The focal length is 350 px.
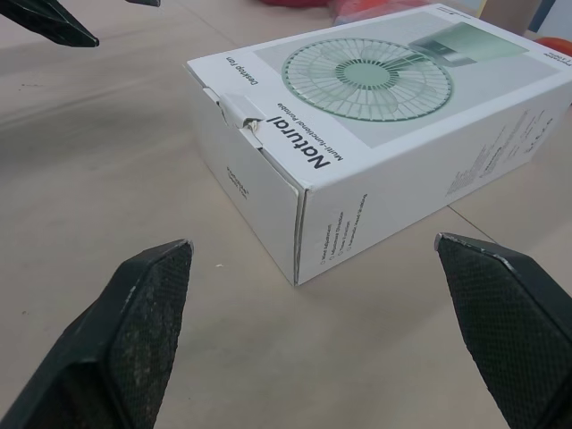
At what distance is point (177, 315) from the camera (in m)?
0.087

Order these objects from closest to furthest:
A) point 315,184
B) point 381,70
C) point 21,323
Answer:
point 315,184 → point 21,323 → point 381,70

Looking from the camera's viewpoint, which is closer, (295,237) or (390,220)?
(295,237)

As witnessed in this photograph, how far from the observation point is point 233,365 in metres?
0.183

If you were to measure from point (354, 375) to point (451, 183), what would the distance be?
14.5 cm

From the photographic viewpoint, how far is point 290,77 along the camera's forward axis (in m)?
0.229

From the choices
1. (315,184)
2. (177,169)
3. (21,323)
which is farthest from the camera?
(177,169)

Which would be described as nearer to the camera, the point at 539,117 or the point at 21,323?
the point at 21,323

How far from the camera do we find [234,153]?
0.704 ft

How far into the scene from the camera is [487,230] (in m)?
0.248

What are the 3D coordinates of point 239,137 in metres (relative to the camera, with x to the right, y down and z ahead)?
(-0.027, -0.046, 0.196)

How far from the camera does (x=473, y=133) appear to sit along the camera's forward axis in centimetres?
20.7

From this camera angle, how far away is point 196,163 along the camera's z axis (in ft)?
0.957

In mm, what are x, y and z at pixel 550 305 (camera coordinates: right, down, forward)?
(47, 15, 61)

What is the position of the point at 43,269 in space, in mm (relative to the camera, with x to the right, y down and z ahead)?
(-155, 32, 218)

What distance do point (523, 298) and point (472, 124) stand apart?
163 millimetres

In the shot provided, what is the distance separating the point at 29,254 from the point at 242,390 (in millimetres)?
167

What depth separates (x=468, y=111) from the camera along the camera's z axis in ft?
0.666

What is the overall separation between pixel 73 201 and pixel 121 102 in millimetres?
142

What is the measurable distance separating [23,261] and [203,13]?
1.471 feet

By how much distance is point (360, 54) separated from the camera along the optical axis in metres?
0.253

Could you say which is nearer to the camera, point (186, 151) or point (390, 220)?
point (390, 220)

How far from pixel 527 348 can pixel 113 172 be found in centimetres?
29.5
